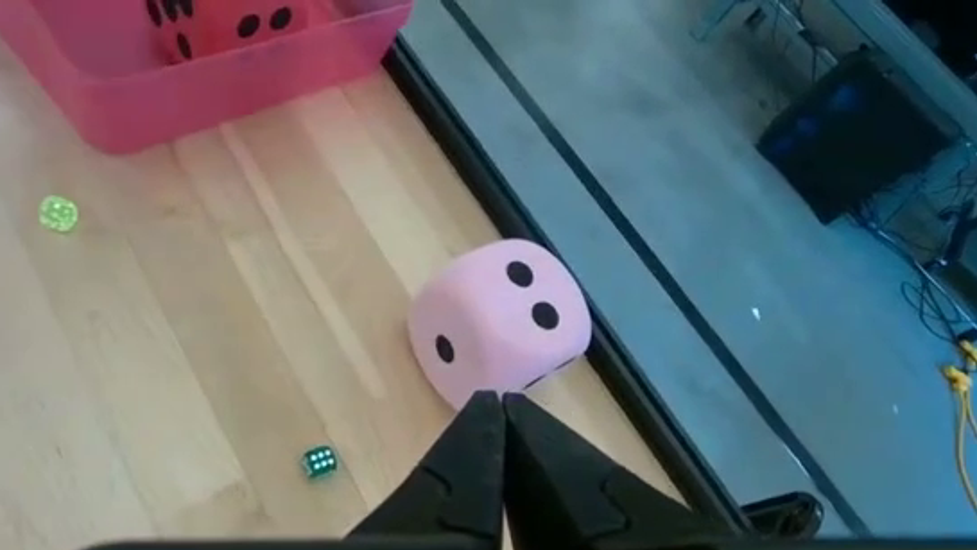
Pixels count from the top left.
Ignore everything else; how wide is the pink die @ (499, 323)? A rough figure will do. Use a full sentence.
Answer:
The true width of the pink die @ (499, 323) is 10 cm.
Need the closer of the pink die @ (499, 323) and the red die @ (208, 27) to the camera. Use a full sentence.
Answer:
Comparing how far the pink die @ (499, 323) and the red die @ (208, 27) are from the camera, the nearer is the pink die.
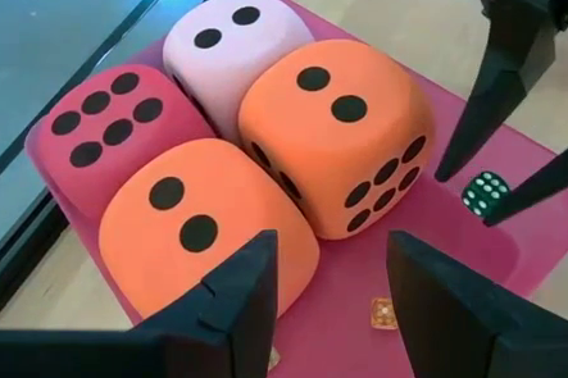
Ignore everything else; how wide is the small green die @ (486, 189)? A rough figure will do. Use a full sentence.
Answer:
The true width of the small green die @ (486, 189) is 2 cm.
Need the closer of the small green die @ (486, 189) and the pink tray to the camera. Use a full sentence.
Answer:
Comparing how far the small green die @ (486, 189) and the pink tray are from the camera, the nearer is the small green die.
